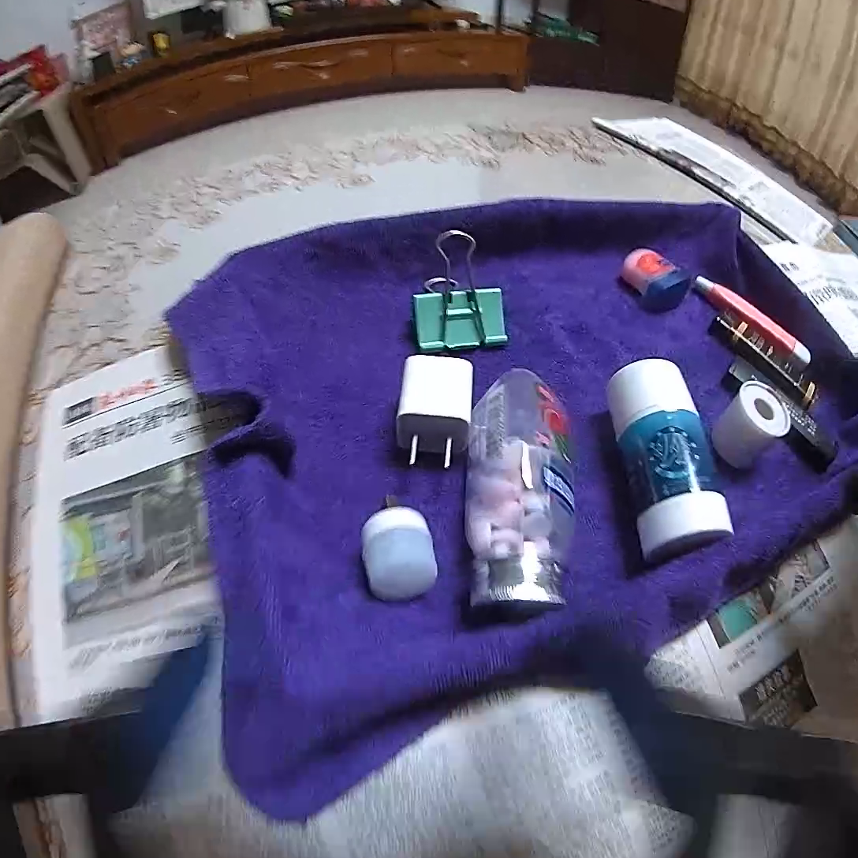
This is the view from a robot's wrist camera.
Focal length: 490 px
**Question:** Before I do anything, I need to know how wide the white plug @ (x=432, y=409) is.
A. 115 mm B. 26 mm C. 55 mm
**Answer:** B

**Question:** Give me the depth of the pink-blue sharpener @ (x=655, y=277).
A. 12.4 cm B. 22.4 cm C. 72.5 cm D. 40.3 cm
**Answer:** B

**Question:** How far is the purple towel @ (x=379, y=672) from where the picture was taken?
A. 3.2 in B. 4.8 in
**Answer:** B

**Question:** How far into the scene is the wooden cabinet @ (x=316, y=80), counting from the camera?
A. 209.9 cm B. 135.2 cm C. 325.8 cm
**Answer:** B

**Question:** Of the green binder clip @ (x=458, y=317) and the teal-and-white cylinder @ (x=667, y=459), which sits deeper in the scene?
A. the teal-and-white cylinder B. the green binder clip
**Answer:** B

